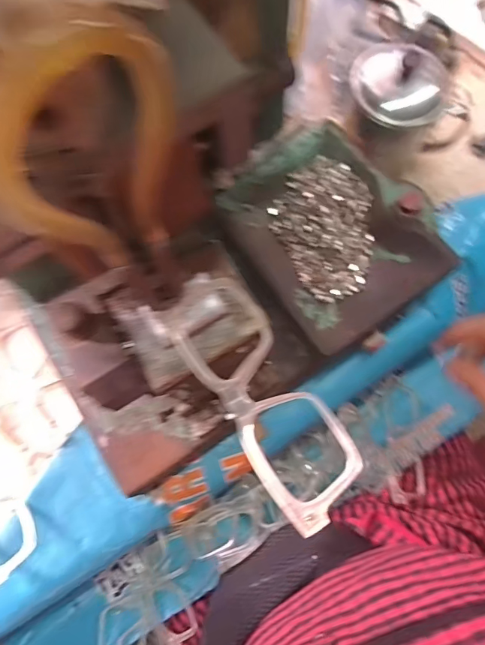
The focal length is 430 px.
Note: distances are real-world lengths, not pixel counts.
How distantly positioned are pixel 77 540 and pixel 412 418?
14.86 inches

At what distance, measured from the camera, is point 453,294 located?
0.429 metres

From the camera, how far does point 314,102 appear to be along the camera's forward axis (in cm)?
52.7

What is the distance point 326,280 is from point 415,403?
0.233 meters

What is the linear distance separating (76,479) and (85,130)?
0.347m

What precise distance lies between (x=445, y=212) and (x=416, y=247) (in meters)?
0.103

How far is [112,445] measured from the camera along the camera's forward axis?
0.365 m

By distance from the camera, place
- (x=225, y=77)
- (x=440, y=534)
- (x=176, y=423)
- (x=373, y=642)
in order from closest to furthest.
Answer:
(x=225, y=77), (x=373, y=642), (x=176, y=423), (x=440, y=534)

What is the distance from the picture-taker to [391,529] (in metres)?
0.403

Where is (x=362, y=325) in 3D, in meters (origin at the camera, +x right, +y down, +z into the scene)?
(0.103, 0.003, 0.364)

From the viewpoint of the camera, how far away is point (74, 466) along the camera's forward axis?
396 millimetres

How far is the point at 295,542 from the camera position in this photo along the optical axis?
399mm

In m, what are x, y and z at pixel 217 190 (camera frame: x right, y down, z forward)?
(-0.023, -0.123, 0.401)

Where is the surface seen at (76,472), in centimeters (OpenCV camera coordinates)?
(-15.2, 13.8, 39.5)

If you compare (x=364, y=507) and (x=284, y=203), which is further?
(x=364, y=507)

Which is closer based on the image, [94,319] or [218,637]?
[94,319]

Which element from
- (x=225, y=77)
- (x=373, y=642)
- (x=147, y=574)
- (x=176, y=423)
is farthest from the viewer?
(x=147, y=574)

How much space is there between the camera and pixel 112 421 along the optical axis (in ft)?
1.213

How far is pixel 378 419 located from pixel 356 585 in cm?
22.6

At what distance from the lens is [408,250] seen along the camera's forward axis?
0.380 m

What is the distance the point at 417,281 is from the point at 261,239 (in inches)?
5.60

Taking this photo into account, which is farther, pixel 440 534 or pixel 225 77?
pixel 440 534

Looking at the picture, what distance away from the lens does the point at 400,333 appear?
434mm
